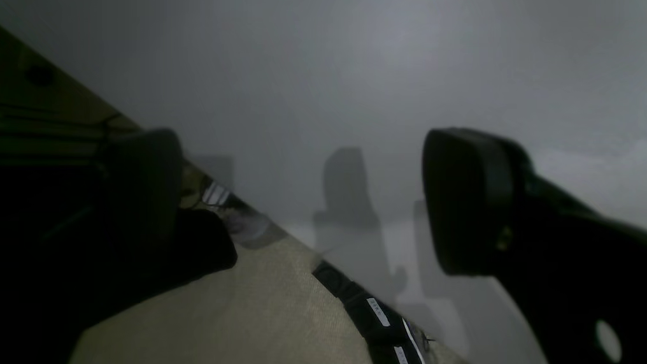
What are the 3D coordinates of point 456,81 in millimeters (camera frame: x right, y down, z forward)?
(68, -51, 177)

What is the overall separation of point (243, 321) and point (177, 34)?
1.042 metres

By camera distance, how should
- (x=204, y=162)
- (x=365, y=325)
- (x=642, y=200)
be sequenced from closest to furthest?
(x=642, y=200)
(x=204, y=162)
(x=365, y=325)

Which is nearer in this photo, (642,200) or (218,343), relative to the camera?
(642,200)

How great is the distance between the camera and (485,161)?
69mm

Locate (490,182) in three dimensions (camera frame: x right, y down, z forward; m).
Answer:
(0.032, 0.000, 0.068)

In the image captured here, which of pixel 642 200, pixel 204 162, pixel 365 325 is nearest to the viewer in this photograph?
pixel 642 200

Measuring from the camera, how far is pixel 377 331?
0.928 meters

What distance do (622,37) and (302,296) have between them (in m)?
0.998

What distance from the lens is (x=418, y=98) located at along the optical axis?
0.598ft

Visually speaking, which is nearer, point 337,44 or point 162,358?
point 337,44

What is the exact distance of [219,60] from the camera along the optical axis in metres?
0.214

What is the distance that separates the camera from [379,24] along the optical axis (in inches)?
7.36

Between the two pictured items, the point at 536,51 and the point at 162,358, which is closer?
the point at 536,51

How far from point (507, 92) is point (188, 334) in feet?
4.101

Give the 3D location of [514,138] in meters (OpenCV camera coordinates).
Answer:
(0.093, -0.022, 0.171)

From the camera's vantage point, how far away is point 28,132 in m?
0.419

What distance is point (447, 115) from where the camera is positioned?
17.9 cm

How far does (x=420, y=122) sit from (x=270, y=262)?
96.1cm

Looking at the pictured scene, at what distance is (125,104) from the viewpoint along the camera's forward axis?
23.4 cm

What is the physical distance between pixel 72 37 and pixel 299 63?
0.186 m

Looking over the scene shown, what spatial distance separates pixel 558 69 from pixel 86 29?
0.995ft

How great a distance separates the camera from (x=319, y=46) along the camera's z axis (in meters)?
0.196
